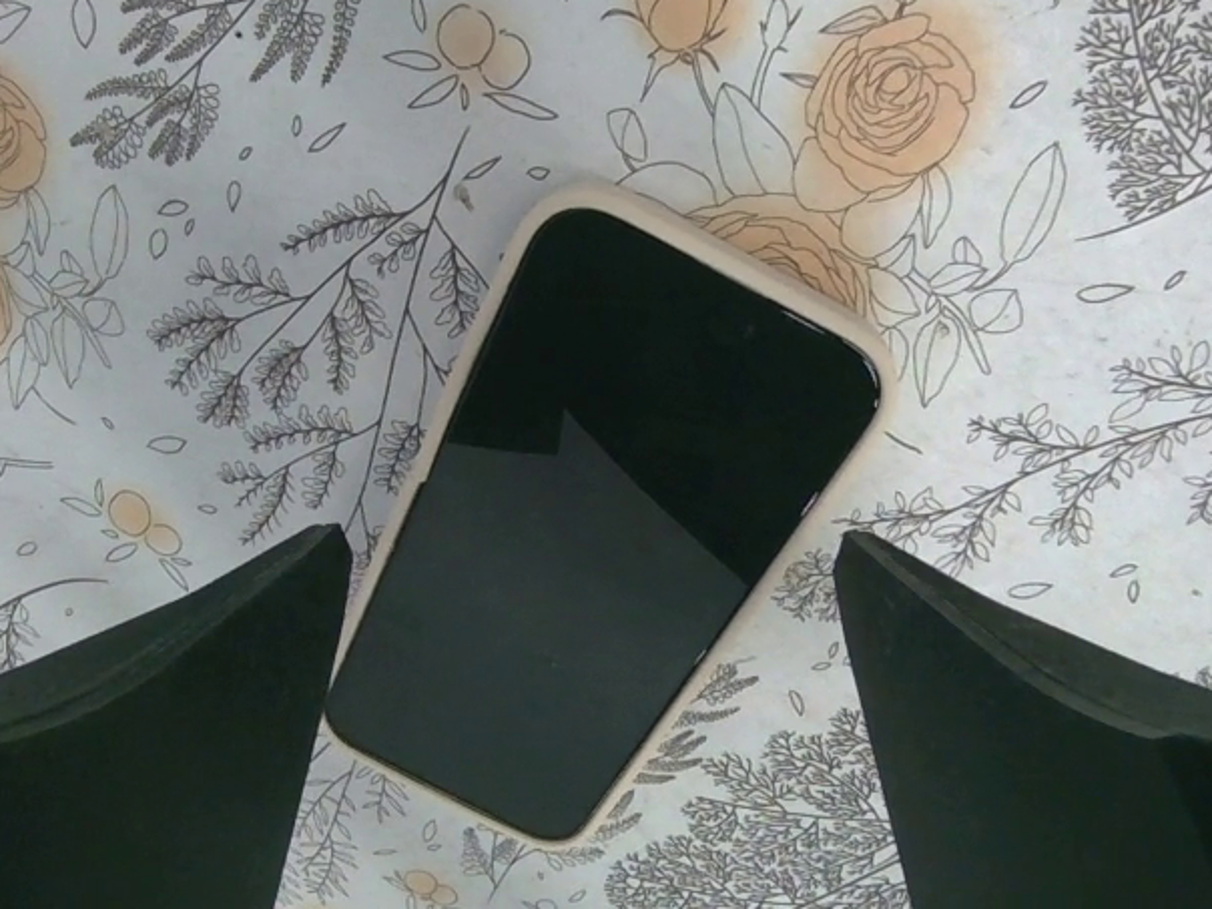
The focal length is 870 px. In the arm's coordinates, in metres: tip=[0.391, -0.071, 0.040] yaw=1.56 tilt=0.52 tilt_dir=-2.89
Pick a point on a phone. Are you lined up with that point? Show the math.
Phone: at (665, 402)
Spot straight below the gripper: (613, 491)
Gap right in the image ~ 0.010 m
Gap up in the image ~ 0.020 m
Image right, in the arm's axes = (cos(yaw), sin(yaw)) = (cos(1.56), sin(1.56)) = (0.011, 1.000)
Image up, in the arm's axes = (-sin(yaw), cos(yaw)) = (-1.000, 0.011)
Move = gap right * image right + gap up * image up = 0.010 * (0.011, 1.000) + 0.020 * (-1.000, 0.011) = (-0.020, 0.010) m
New position = tip + move = (0.391, -0.071) + (-0.020, 0.010) = (0.371, -0.061) m
Length of the move = sqrt((-0.020)**2 + 0.010**2) = 0.022 m
Lined up (within 0.02 m)? 0.022 >= 0.02, so no
